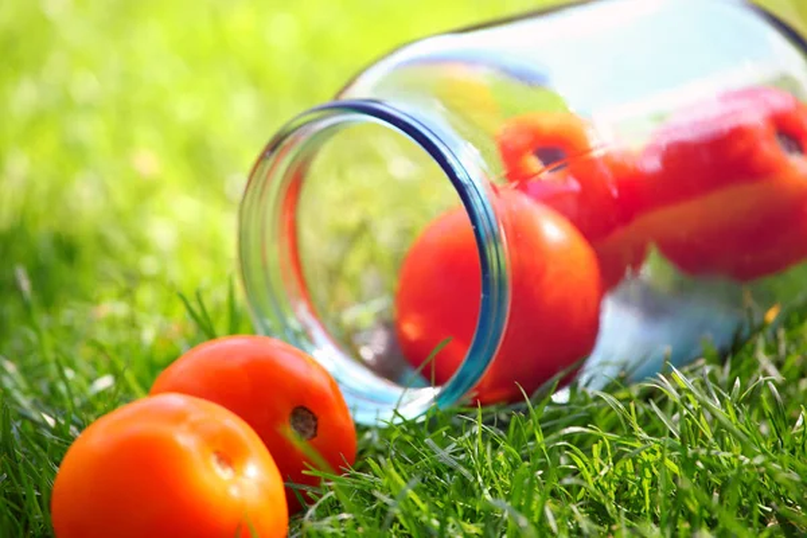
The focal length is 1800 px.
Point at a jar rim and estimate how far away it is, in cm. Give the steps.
Location: (289, 285)
Opposite edges: (292, 119), (440, 406)
Span in pixels = √((440 − 292)² + (406 − 119)²) = 323 px
Physical span ≈ 8.6 cm
Distance from the camera = focal length × physical span / span in pixels = 1800 × 8.6 / 323 = 47.9 cm
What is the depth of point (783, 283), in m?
0.509
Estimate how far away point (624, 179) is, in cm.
46.2
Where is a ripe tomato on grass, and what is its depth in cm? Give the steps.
Location: (533, 299)
Opposite edges: (396, 312), (600, 283)
Span in pixels = √((600 − 396)² + (312 − 283)²) = 206 px
Physical span ≈ 5.2 cm
Distance from the camera = focal length × physical span / span in pixels = 1800 × 5.2 / 206 = 45.4 cm
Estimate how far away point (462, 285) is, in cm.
47.2
